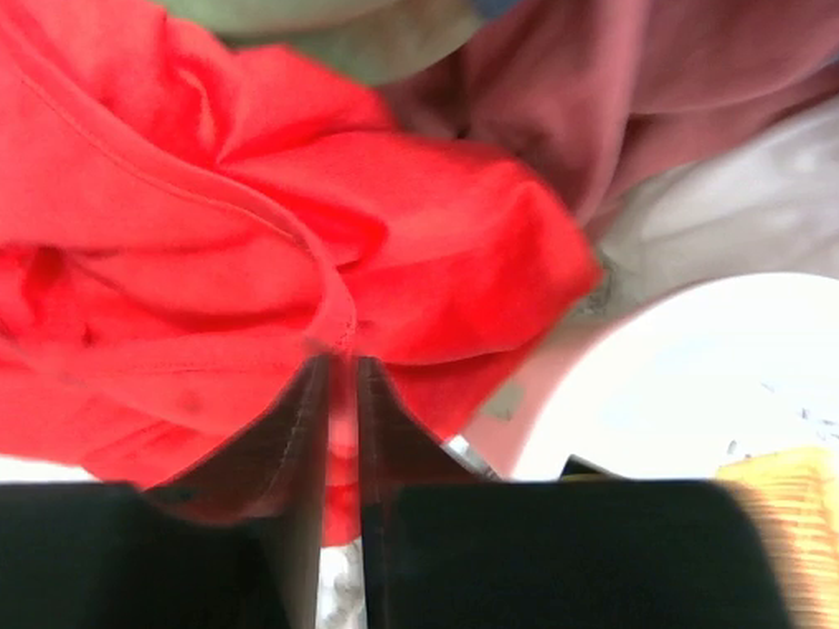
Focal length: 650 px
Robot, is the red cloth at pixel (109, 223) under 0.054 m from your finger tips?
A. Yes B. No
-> B. No
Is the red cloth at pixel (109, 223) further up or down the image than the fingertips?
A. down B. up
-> B. up
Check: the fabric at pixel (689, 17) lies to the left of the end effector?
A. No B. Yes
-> A. No
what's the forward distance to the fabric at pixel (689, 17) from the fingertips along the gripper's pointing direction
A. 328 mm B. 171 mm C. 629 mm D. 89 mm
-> D. 89 mm
